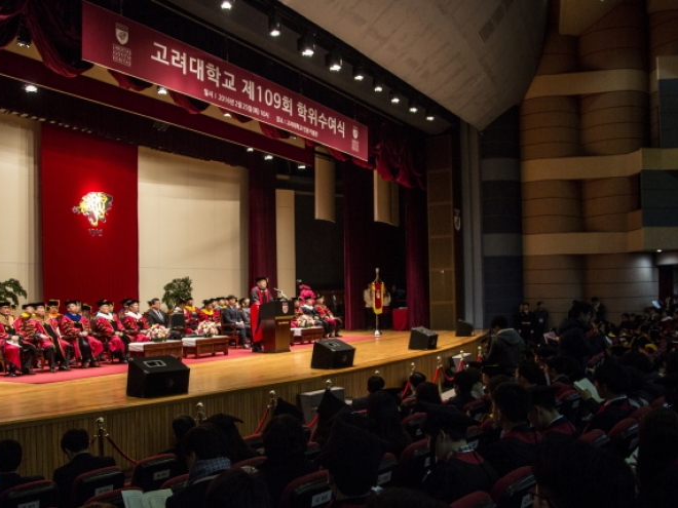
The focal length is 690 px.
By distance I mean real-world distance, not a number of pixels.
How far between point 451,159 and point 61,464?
35.3ft

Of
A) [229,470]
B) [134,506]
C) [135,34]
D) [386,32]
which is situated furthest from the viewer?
[386,32]

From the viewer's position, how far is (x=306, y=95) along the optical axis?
1055cm

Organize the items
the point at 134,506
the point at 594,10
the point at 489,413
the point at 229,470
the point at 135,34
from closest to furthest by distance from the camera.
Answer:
the point at 229,470 → the point at 134,506 → the point at 489,413 → the point at 135,34 → the point at 594,10

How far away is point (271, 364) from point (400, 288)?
9.55 metres

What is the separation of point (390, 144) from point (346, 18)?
16.1 feet

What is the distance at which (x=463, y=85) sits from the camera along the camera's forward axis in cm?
1145

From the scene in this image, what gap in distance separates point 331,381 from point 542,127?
9.25 m

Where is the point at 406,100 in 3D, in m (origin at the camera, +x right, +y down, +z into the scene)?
(1.17, -2.67, 11.91)

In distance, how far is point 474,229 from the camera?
14393 millimetres

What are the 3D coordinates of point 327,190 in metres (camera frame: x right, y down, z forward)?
(-0.23, -1.24, 13.31)

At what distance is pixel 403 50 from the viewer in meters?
9.27

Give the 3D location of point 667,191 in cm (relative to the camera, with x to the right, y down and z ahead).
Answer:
(633, -121, 1320)

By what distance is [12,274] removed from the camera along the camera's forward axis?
9.96m

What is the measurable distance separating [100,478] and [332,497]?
3.76 feet

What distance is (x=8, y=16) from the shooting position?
19.9 feet

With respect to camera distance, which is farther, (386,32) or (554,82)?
(554,82)

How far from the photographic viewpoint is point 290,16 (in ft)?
27.0

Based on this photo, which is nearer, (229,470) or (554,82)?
(229,470)

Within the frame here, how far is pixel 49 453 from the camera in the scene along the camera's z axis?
474 cm

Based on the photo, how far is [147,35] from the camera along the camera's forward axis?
6.92 meters

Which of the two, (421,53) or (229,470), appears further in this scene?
(421,53)

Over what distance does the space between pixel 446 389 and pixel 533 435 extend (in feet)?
23.2
